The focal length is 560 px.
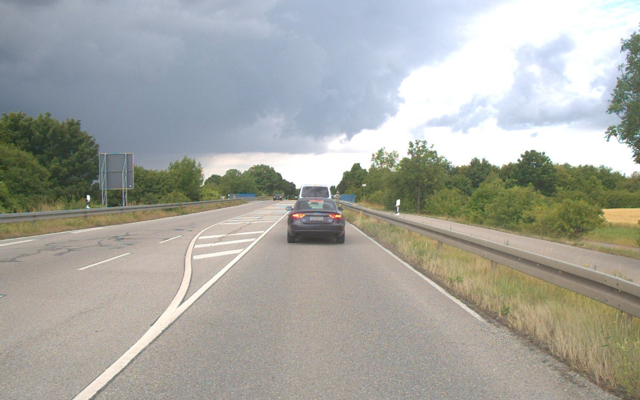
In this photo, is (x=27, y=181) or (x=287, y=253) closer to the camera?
(x=287, y=253)

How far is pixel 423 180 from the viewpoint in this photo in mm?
46475

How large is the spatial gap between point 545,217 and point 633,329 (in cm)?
1897

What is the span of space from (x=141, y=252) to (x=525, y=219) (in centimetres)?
1645

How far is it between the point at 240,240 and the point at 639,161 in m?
11.8

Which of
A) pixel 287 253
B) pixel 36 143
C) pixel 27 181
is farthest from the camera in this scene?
pixel 36 143

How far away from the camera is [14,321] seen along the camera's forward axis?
6729mm

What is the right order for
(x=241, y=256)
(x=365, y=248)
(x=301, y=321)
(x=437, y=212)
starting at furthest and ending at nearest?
1. (x=437, y=212)
2. (x=365, y=248)
3. (x=241, y=256)
4. (x=301, y=321)

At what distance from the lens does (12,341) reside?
574cm

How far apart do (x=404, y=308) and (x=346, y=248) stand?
815cm

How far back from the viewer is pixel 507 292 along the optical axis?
305 inches

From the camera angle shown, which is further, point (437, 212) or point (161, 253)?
point (437, 212)

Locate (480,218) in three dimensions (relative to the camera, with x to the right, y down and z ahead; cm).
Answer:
(911, 98, 3192)

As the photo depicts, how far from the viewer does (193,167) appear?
201 feet

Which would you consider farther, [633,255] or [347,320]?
[633,255]

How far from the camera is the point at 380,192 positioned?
218 ft

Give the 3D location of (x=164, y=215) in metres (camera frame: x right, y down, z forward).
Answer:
(-9.39, 0.91, 34.04)

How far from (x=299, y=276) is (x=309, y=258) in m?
2.88

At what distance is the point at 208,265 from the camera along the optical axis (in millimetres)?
11839

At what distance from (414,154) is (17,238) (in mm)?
34576

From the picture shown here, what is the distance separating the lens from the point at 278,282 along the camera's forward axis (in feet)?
32.2

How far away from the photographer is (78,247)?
606 inches

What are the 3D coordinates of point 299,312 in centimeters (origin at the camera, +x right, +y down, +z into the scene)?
(-27, 139, 729)
